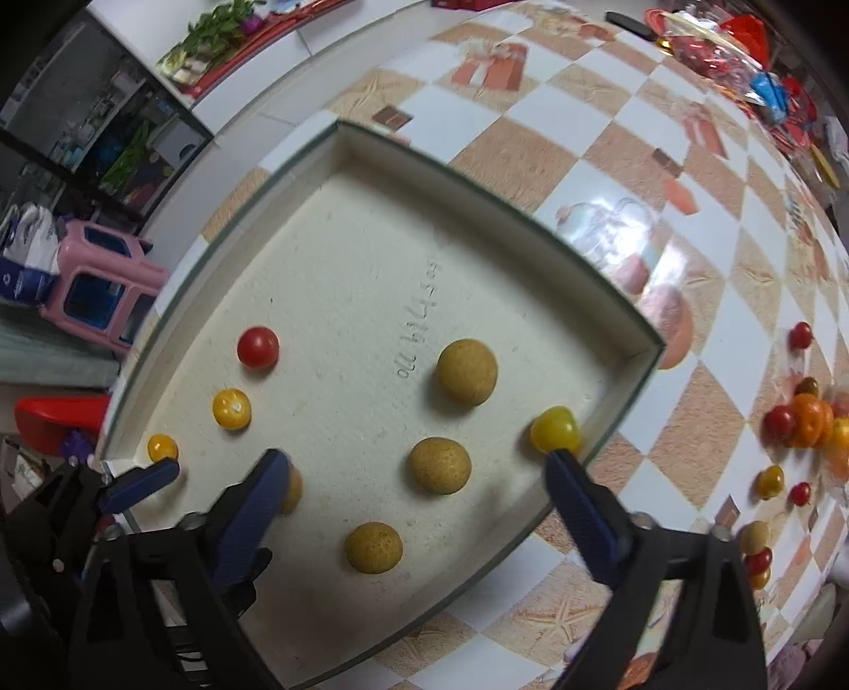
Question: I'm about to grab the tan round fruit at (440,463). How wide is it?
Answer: 2.7 cm

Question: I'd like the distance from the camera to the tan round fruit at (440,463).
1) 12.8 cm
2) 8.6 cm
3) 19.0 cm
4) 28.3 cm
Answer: 1) 12.8 cm

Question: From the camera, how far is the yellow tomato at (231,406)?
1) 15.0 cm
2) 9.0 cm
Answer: 1) 15.0 cm

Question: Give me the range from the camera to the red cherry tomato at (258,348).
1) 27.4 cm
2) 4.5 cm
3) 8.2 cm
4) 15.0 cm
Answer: 4) 15.0 cm

